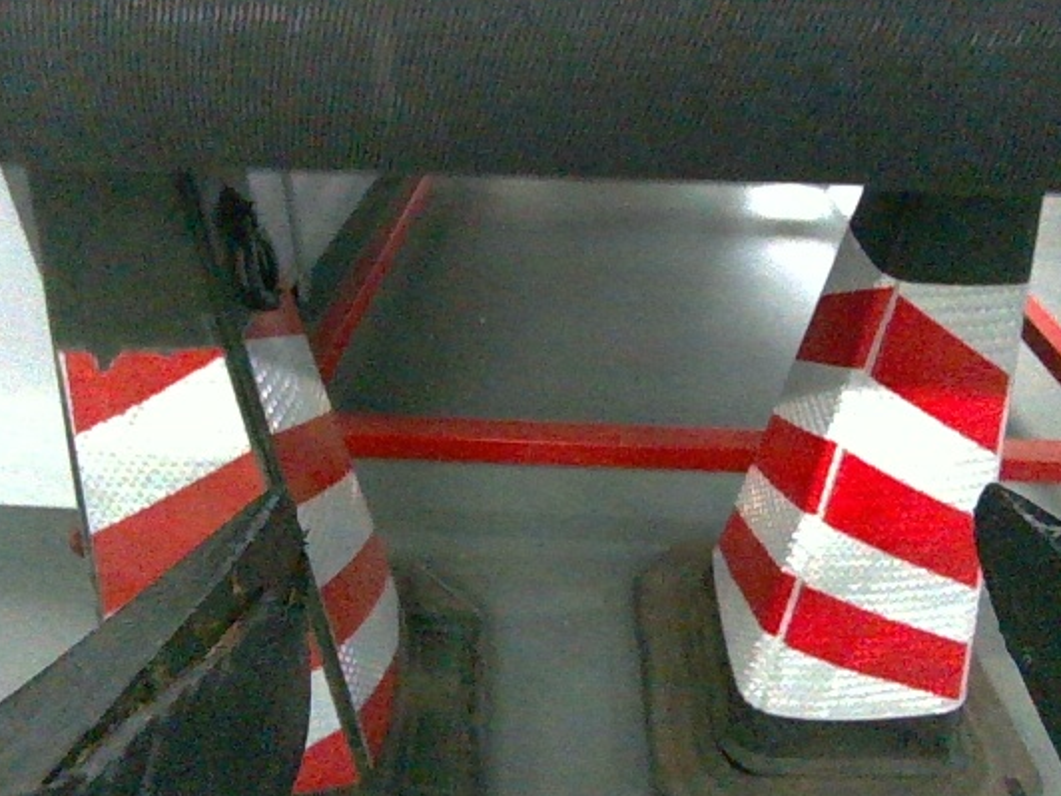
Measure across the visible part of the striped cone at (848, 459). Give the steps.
True span ≈ 18.6 cm
Opposite edges: (761, 446), (991, 481)
Span in pixels = √((991 - 761)² + (481 - 446)²) = 233 px
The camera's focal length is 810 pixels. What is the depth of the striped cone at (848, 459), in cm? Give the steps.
Depth = focal length · true span / span in pixels = 810 · 18.6 / 233 = 64.7 cm
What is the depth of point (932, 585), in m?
0.649
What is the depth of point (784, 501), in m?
0.669
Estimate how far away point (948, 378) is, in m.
0.571
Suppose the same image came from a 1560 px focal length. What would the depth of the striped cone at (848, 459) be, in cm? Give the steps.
Depth = focal length · true span / span in pixels = 1560 · 18.6 / 233 = 124.5 cm
